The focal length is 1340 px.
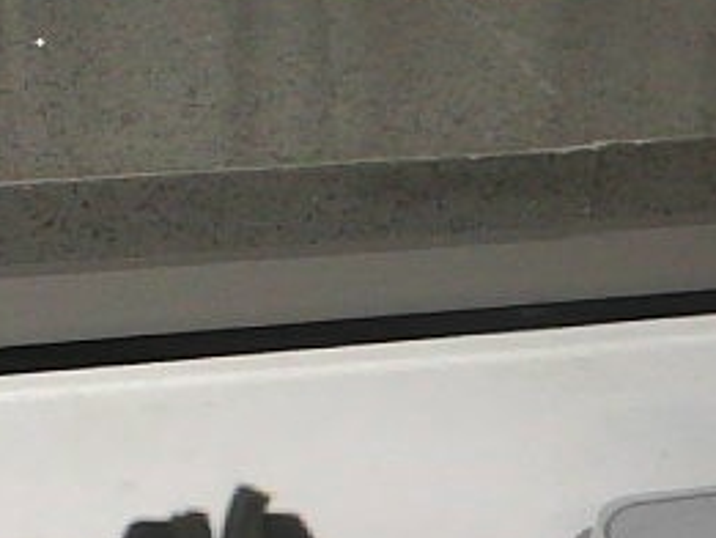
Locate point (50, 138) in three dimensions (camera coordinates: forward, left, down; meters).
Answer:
(0.569, 0.132, -0.056)

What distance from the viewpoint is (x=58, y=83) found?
2.040ft

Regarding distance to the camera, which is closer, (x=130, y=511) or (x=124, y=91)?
(x=130, y=511)

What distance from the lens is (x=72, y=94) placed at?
0.610m

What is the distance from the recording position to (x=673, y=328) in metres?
0.654

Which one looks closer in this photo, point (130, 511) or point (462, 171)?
point (130, 511)

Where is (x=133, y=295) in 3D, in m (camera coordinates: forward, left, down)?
(0.582, 0.098, 0.011)

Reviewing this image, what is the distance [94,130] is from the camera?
579 mm

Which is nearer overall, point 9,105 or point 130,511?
point 130,511

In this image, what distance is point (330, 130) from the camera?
592 millimetres

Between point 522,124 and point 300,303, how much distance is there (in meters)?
0.126

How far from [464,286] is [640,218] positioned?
0.083 meters

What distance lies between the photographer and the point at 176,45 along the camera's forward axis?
67.0cm

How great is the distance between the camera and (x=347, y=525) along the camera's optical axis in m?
0.515

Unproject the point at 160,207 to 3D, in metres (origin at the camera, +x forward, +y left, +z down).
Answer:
(0.555, 0.082, -0.026)

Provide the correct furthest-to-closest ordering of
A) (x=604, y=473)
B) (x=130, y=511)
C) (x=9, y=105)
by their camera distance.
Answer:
(x=9, y=105) > (x=604, y=473) > (x=130, y=511)

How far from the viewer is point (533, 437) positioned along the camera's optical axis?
571 mm

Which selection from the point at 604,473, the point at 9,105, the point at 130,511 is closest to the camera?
the point at 130,511

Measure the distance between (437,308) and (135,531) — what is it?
0.516 m

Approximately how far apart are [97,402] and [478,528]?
170mm

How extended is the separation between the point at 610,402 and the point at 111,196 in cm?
23.3

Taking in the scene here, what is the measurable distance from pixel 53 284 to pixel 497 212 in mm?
196

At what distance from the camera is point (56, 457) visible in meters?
0.535
